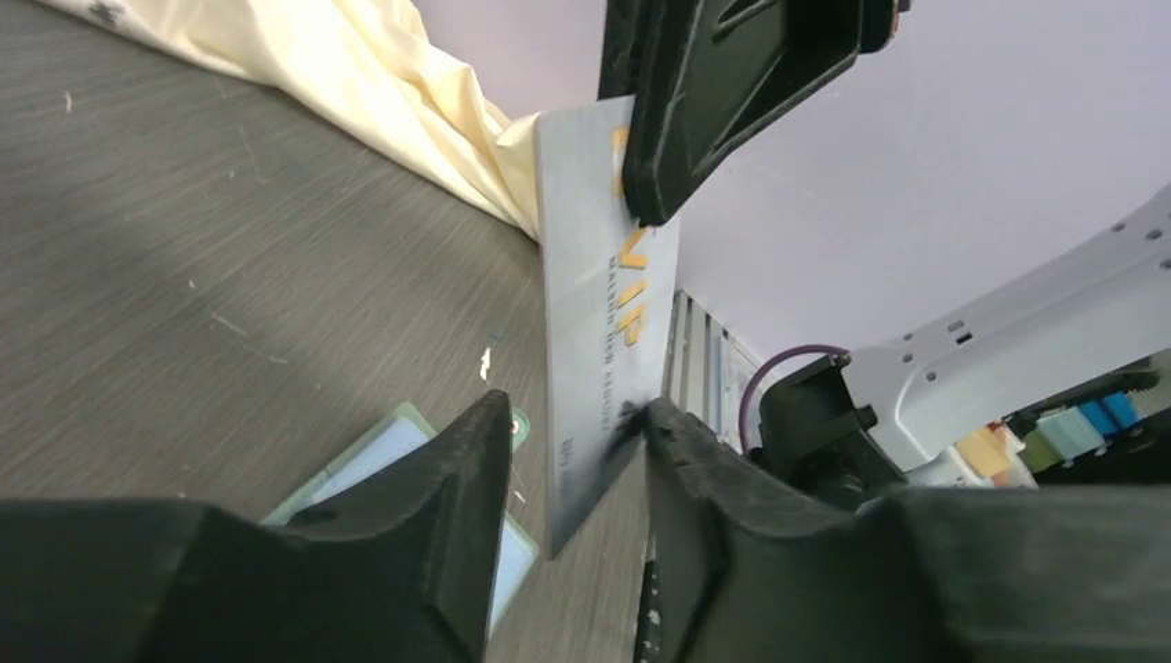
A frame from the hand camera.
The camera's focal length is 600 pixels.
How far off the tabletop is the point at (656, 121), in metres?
0.220 m.
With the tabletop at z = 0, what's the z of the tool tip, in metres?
0.156 m.
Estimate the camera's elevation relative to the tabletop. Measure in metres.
0.242 m.
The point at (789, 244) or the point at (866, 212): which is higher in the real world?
The point at (866, 212).
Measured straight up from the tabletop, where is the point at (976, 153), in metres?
0.302 m.
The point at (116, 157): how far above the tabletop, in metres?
0.000 m.
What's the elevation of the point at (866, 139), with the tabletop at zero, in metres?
0.241 m.
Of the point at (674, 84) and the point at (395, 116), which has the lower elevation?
The point at (395, 116).
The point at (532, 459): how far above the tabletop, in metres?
0.000 m.
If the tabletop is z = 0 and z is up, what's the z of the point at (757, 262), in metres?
0.083 m.
